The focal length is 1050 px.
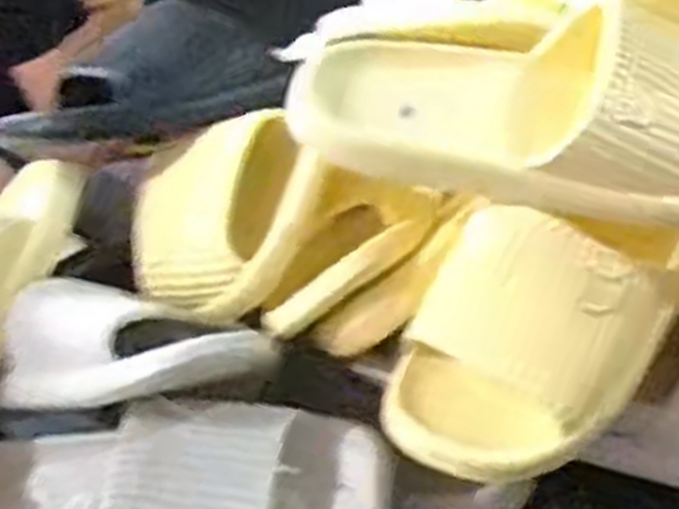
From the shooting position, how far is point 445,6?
0.726 metres

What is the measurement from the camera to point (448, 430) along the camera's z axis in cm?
54.6

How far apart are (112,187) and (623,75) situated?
35.0cm

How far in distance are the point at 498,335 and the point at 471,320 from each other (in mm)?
17

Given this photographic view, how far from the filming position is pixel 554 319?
1.773 feet

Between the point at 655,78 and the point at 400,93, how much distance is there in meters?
0.125

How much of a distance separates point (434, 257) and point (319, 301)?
6.3 centimetres

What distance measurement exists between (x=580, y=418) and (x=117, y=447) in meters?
0.228

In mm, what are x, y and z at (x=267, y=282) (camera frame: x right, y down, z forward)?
(-36, 15, 563)

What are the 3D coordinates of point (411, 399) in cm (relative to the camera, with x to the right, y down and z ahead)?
(3.8, 7.5, 53.9)

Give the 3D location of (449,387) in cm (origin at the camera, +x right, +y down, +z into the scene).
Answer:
(5.8, 6.9, 54.2)

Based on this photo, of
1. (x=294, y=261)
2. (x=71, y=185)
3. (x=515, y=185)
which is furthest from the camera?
(x=71, y=185)

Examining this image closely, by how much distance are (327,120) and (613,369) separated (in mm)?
181

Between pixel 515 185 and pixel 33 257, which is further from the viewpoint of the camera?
pixel 33 257

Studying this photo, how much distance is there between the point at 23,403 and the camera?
57.9 cm

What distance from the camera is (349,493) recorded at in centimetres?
52.4

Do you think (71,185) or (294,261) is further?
(71,185)

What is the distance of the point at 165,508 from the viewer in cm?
52.0

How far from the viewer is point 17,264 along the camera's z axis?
1.921ft

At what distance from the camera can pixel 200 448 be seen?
0.529 metres

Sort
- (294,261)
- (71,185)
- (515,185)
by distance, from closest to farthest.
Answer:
(515,185)
(294,261)
(71,185)

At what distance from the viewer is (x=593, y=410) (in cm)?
49.1
